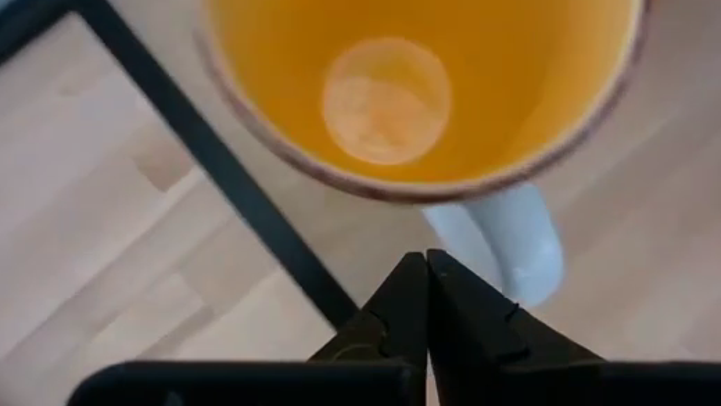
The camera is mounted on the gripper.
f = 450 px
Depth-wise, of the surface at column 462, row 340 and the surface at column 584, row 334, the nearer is the surface at column 462, row 340.
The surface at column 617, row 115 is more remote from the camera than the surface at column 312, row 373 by 30.6 cm.
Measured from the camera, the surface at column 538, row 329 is 6.7 cm away.
